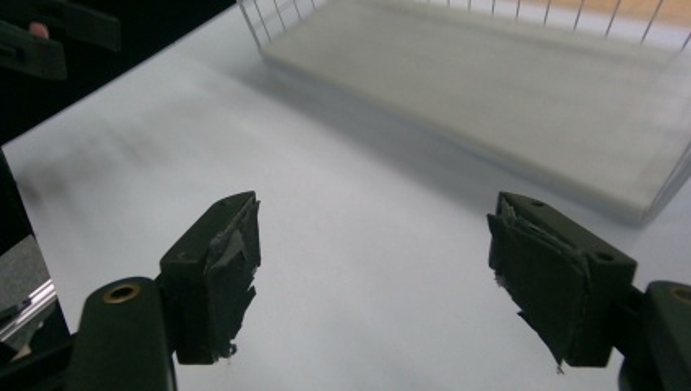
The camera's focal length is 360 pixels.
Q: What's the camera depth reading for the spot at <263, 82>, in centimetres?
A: Approximately 39.3 cm
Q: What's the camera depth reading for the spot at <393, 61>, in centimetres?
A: Approximately 33.3 cm
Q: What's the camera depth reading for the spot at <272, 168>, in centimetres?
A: Approximately 30.6 cm
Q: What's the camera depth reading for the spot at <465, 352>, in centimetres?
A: Approximately 18.9 cm
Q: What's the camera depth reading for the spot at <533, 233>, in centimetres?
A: Approximately 8.0 cm
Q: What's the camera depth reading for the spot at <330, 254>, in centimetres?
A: Approximately 24.3 cm
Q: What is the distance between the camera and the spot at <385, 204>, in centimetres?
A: Approximately 25.7 cm
